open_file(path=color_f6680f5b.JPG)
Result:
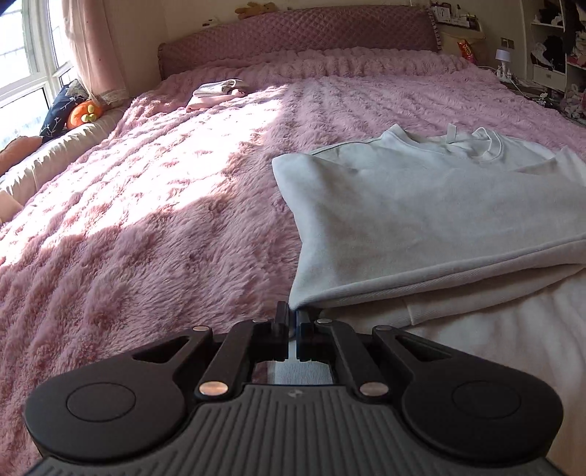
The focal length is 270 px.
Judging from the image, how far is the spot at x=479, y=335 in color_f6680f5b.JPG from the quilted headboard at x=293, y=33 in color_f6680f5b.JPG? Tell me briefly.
1.986 metres
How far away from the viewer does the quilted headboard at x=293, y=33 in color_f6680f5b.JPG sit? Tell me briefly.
Estimated at 1.445 metres.
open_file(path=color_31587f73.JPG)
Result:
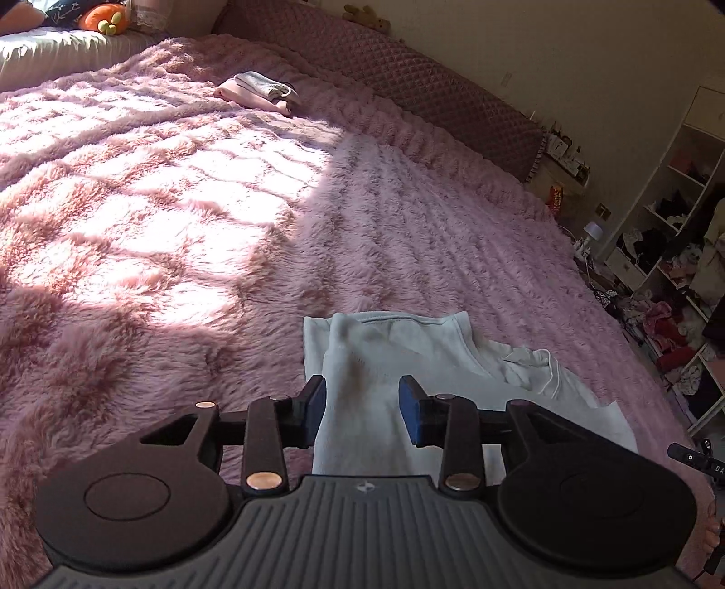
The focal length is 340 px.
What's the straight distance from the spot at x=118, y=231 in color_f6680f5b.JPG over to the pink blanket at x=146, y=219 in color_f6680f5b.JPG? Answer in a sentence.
My estimate is 0.041 metres.
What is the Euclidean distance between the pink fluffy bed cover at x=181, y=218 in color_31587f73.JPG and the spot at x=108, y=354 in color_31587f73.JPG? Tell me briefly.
Roughly 0.183 metres in a straight line.
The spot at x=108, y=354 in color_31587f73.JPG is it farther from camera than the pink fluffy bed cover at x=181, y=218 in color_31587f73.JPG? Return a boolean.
false
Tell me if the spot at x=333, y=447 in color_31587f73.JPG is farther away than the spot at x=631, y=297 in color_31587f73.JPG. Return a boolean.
false
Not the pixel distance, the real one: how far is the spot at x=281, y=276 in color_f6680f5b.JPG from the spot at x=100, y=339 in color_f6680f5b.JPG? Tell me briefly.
Close to 0.152 metres.
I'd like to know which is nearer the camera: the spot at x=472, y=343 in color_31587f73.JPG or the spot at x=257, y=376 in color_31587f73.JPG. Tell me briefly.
The spot at x=257, y=376 in color_31587f73.JPG, it seems.
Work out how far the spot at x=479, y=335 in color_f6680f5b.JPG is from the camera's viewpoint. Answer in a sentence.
The camera is 0.128 metres from the spot at x=479, y=335 in color_f6680f5b.JPG.
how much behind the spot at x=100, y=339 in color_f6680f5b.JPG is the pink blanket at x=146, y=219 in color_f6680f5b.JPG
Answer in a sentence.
My estimate is 0.122 metres.
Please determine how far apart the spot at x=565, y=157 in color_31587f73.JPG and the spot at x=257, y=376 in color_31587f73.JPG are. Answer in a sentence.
My estimate is 2.326 metres.
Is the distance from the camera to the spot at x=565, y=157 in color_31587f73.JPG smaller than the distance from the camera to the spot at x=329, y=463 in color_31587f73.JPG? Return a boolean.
false
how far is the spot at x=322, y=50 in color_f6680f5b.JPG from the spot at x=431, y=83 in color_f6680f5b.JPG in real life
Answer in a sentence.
It's about 0.928 metres.
